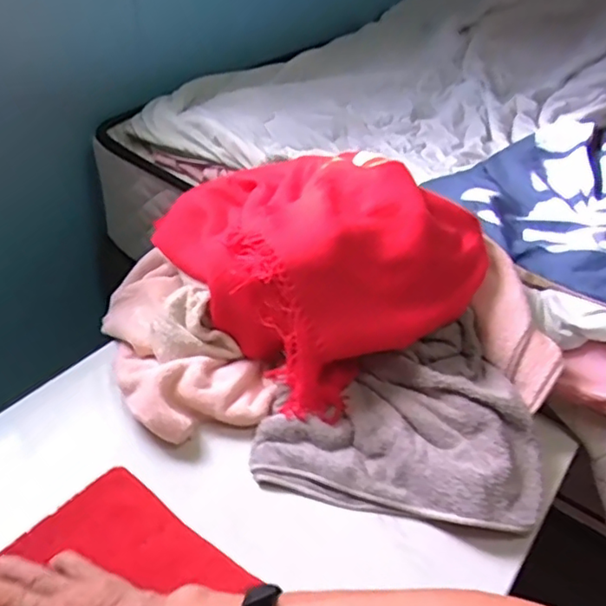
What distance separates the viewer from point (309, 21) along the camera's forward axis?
145.7 cm

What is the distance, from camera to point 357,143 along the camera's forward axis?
3.167ft

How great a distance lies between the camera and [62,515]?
51.5 centimetres

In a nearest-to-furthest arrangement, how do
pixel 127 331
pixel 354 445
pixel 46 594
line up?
pixel 46 594
pixel 354 445
pixel 127 331

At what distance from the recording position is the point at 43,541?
1.628ft

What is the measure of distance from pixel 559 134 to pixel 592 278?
1.440 ft

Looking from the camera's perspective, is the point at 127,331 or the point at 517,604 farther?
the point at 127,331

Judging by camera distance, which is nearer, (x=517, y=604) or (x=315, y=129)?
(x=517, y=604)

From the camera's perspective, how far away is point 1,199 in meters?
1.217

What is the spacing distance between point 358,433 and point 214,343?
18.0 cm

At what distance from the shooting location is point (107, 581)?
0.412m

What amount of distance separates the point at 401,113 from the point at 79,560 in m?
0.866

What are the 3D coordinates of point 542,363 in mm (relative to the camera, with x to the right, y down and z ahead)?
(244, 62, 616)

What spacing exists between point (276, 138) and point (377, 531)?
1.888ft

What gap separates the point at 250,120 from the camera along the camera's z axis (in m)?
0.906

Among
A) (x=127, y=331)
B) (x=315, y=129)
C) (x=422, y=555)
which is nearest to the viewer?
(x=422, y=555)

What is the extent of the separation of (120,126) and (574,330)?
70.7 centimetres

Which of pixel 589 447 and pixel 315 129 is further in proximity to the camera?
pixel 315 129

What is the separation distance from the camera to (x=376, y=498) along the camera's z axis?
1.850 ft

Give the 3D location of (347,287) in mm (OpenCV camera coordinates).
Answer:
(44, -15, 604)

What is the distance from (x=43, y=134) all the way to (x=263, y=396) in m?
0.881

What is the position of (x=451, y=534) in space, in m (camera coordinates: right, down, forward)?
(0.137, 0.214, 0.550)

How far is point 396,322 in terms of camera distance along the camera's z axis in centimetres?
62.0
